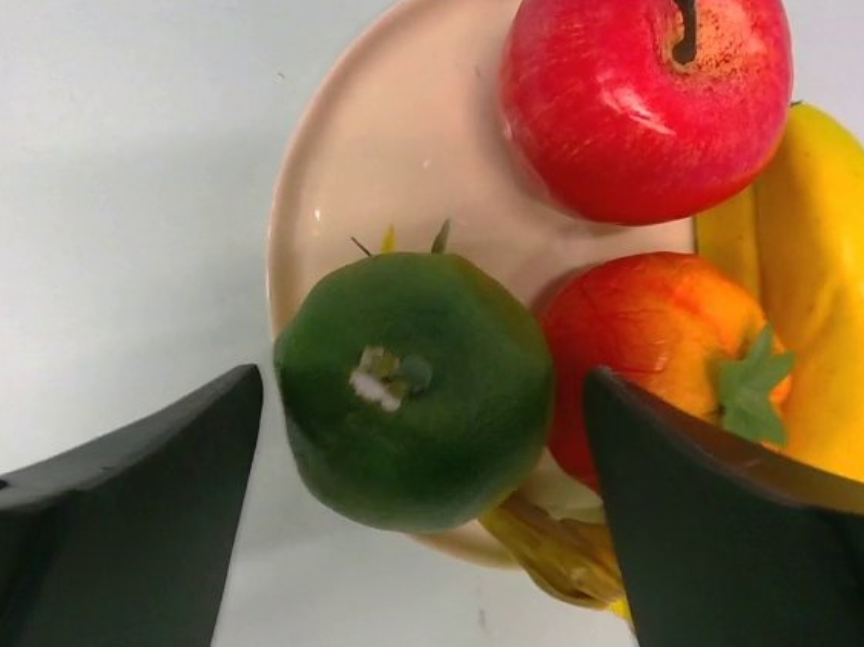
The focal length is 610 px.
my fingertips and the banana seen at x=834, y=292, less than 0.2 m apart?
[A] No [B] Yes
B
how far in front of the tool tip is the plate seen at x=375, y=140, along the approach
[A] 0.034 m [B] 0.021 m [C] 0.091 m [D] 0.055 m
C
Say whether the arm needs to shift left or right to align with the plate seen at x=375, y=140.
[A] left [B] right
A
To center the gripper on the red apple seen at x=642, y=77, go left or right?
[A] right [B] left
A
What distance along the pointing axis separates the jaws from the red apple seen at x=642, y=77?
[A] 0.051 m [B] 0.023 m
A
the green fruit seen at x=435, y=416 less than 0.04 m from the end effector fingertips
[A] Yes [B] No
A
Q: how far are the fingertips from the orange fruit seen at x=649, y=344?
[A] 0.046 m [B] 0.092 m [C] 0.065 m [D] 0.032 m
C
